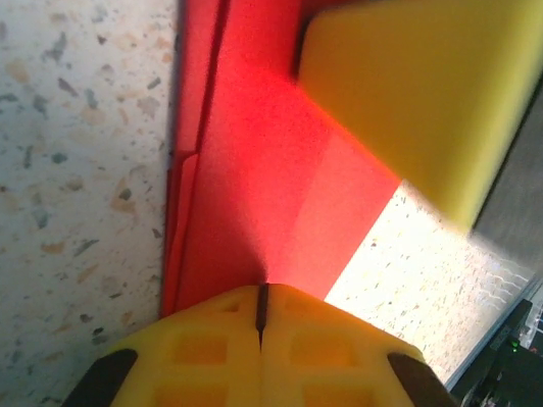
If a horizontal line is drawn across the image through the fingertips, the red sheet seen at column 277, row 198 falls above it.
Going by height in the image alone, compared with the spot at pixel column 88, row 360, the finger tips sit higher.
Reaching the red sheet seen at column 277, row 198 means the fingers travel 0 centimeters right, 3 centimeters up and 1 centimeter forward.
